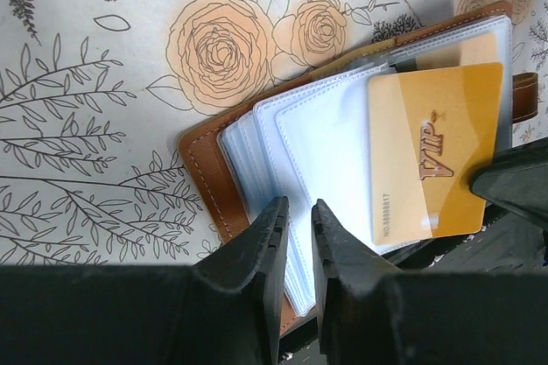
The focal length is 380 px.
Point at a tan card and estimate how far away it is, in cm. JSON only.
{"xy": [433, 107], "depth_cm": 15.4}
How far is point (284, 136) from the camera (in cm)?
14.0
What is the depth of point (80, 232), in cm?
11.9
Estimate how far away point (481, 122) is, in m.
0.16
